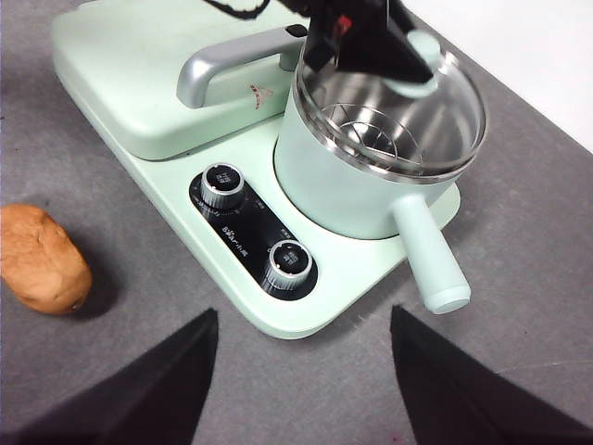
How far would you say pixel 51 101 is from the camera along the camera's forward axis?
1.396 feet

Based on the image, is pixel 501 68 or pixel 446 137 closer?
pixel 446 137

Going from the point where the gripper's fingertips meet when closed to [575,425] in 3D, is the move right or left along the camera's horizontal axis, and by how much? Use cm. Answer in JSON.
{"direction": "right", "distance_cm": 4.3}

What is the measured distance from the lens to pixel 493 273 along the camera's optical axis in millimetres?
448

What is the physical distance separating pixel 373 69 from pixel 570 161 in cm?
44.1

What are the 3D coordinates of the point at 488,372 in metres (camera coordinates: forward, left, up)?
(0.085, -0.037, -0.030)

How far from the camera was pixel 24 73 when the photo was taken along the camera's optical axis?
436mm

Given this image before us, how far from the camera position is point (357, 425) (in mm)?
327

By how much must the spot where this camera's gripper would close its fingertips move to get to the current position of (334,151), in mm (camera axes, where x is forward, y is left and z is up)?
(169, -20, 78)

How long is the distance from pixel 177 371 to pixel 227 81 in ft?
1.035

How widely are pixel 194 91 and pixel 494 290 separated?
0.349 metres

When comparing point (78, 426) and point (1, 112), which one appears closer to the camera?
point (78, 426)

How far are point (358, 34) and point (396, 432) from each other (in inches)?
11.84

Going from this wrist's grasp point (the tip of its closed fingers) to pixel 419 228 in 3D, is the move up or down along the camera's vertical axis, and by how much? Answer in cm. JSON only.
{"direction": "up", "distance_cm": 2.4}

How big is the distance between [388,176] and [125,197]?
243 millimetres

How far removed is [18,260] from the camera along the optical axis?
0.288 meters

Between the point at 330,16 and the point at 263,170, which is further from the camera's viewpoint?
the point at 263,170

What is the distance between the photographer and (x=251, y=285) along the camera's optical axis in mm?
309

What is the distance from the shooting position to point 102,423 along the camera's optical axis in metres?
0.069

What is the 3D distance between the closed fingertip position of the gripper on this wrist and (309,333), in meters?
0.195

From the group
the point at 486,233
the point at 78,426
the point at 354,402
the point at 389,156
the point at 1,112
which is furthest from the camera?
the point at 486,233

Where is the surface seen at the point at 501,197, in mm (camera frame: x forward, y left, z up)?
(518, -244, 29)

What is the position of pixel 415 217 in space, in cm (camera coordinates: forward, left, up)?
(30.2, -8.1, 0.3)

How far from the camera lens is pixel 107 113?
1.097ft

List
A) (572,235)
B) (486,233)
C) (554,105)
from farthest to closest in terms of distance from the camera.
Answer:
1. (554,105)
2. (572,235)
3. (486,233)

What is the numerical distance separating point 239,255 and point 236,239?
0.045 feet

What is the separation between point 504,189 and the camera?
52.7cm
